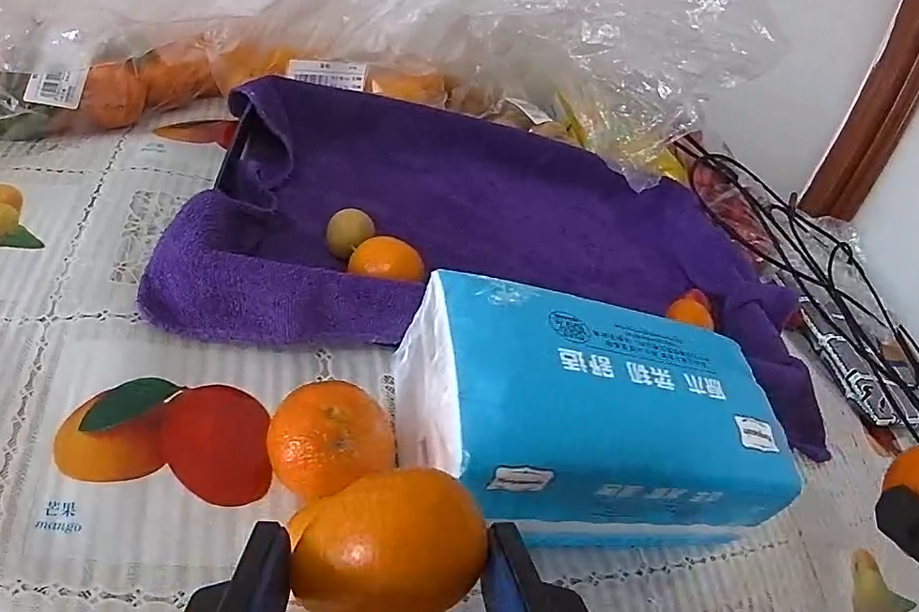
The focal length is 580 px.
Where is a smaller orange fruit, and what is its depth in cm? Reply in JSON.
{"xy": [386, 257], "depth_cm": 24.7}
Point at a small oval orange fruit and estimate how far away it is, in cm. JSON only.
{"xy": [391, 550], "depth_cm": 10.1}
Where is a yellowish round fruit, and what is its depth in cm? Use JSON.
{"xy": [349, 228], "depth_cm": 26.7}
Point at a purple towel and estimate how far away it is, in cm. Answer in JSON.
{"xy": [485, 198], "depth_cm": 35.9}
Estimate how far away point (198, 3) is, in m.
0.239
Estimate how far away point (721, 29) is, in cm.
22.8
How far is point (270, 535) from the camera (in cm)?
10.8
